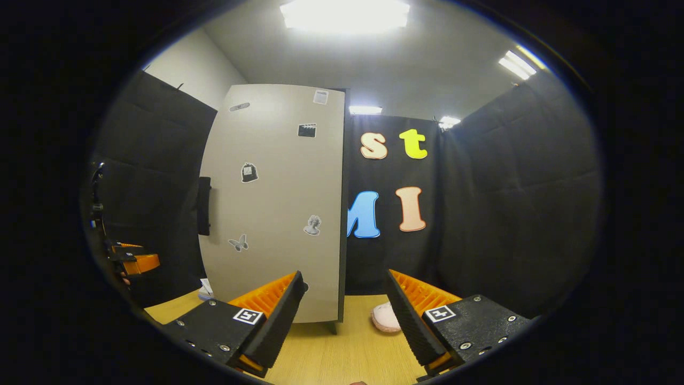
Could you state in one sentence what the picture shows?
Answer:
The picture shows a wide-angle view of a gripper's two jaws in front of a pale panel with stickers, with colourful letters on a black curtain in the background.
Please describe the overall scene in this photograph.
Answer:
A robotic gripper with black and orange jaws extends over a light wooden surface, facing a large pale panel decorated with several small stickers. Behind and around the panel hang black curtains, some of which bear large colourful letters. Bright ceiling lights illuminate the area, and the wide-angle lens leaves a dark border around the view.
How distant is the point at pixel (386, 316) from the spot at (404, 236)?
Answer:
About 54.6 cm.
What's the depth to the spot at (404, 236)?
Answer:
About 90.5 cm.
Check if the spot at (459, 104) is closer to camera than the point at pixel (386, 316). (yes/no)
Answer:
No.
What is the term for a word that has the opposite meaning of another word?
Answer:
Such a word is called an antonym.
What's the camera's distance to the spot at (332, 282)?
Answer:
About 36.2 cm.
